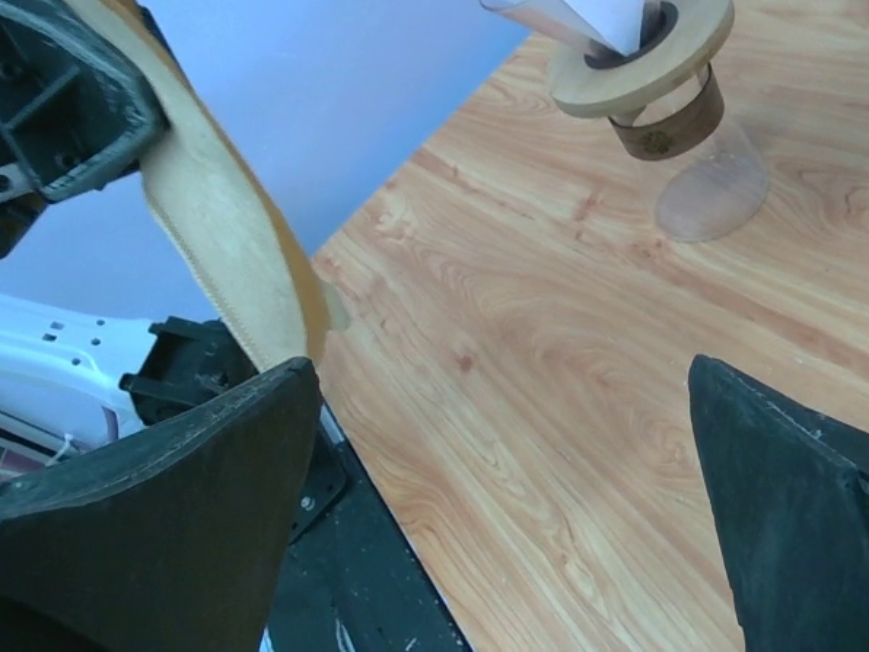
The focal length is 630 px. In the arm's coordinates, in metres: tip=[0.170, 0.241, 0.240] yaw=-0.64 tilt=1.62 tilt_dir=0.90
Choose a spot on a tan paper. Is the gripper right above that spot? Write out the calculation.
Tan paper: pixel (213, 207)
Spot straight below the gripper: (745, 623)
Offset right in the picture ≈ -0.054 m
Offset up in the picture ≈ 0.043 m
Picture right, in the arm's axes = (cos(yaw), sin(yaw)) = (cos(-0.64), sin(-0.64)) = (0.802, -0.597)
Picture up, in the arm's axes = (-sin(yaw), cos(yaw)) = (0.597, 0.802)
Move = offset right × picture right + offset up × picture up = -0.054 × (0.802, -0.597) + 0.043 × (0.597, 0.802) = (-0.018, 0.067) m
Goal = tip + move = (0.170, 0.241) + (-0.018, 0.067) = (0.152, 0.308) m
Length of the move = √((-0.018)² + 0.067²) = 0.069 m
Lined up (within 0.02 m)? 0.069 ≥ 0.02, so no
